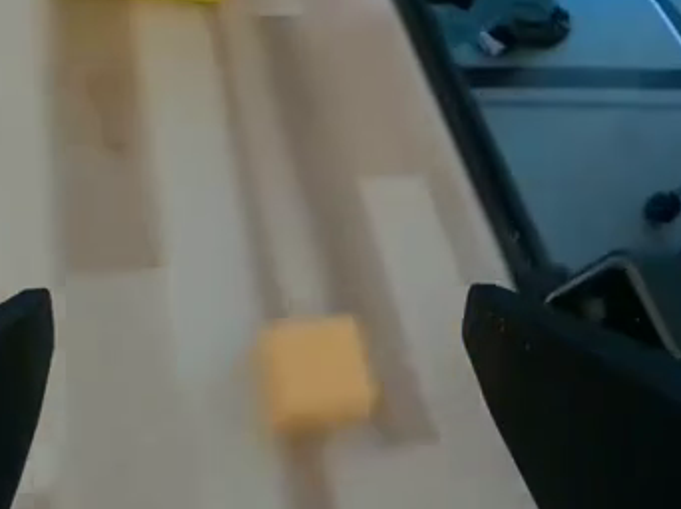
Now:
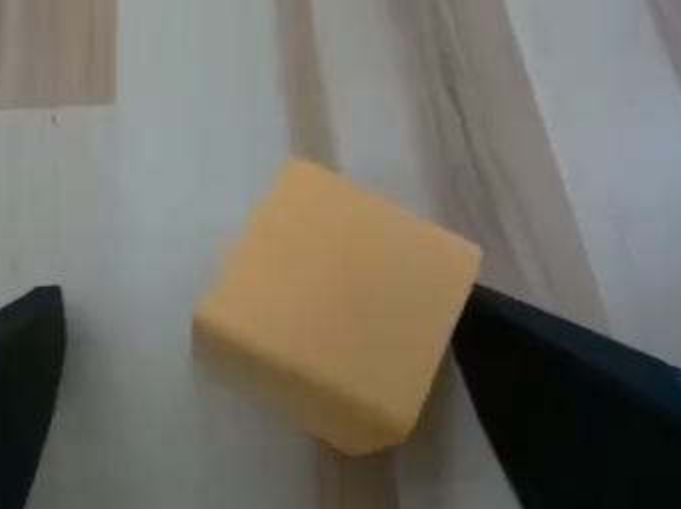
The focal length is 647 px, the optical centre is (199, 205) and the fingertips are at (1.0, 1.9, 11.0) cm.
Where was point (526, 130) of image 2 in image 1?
[375, 277]
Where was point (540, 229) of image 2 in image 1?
[383, 330]
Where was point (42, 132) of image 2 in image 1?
[130, 286]
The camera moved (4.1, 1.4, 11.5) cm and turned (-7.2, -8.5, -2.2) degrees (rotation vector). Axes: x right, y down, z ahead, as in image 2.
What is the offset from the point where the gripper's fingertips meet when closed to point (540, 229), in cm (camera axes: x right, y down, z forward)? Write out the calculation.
Match in image 1: (383, 330)
Lens distortion: small
Without the rotation = (383, 330) rotated by (7.2, 8.5, 2.2) degrees = (484, 261)
Shift in x = 484 − 540 = -56 px
Pixels from centre = 484 − 199 = 285 px
Depth = (focal length × move right − pixels from centre × move ahead) ÷ shift = (647 × 4.1 − 285 × 11.5) ÷ (-56) = (2652.7 − 3277.5) ÷ (-56) = -624.8 ÷ (-56) = 11.2 cm
Right of the camera = (x − centre x) × depth ÷ focal length = (540 − 199) × 11.2 ÷ 647 = 5.9 cm
Down from the camera = (y − centre y) × depth ÷ focal length = (229 − 205) × 11.2 ÷ 647 = 0.4 cm
Offset = (right, down, depth) − fingertips = (5.9, 0.4, 11.2) − (1.0, 1.9, 11.0) = (4.9, -1.5, 0.2) cm
Between the fingers? maybe
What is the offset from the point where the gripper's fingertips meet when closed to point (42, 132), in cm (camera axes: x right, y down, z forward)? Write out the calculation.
Match in image 1: (130, 286)
Lens distortion: small
Without the rotation = (130, 286) rotated by (7.2, 8.5, 2.2) degrees = (225, 203)
Shift in x = 225 − 42 = 183 px
Pixels from centre = 225 − 199 = 26 px
Depth = (focal length × move right − pixels from centre × move ahead) ÷ shift = (647 × 4.1 − 26 × 11.5) ÷ 183 = (2652.7 − 299) ÷ 183 = 2353.7 ÷ 183 = 12.9 cm
Right of the camera = (x − centre x) × depth ÷ focal length = (42 − 199) × 12.9 ÷ 647 = -3.1 cm
Down from the camera = (y − centre y) × depth ÷ focal length = (132 − 205) × 12.9 ÷ 647 = -1.5 cm
Offset = (right, down, depth) − fingertips = (-3.1, -1.5, 12.9) − (1.0, 1.9, 11.0) = (-4.1, -3.4, 1.9) cm
Between the fingers? no
